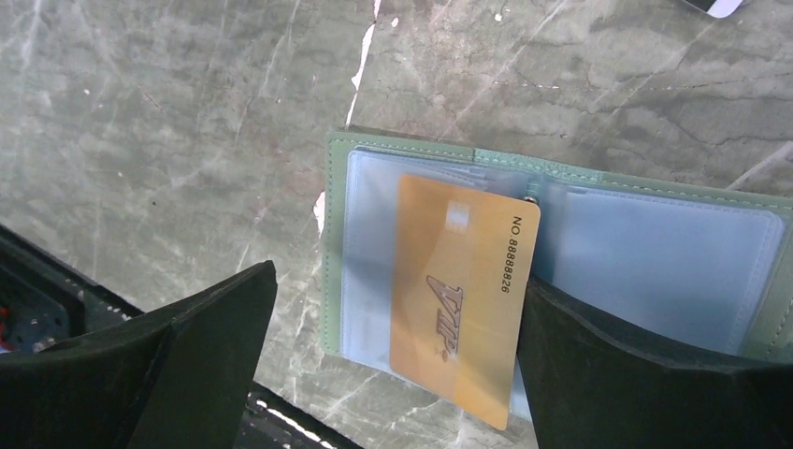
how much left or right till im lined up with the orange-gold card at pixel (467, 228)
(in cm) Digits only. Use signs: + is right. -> +2.7
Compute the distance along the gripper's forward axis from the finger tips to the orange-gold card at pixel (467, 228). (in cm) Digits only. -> 0.5
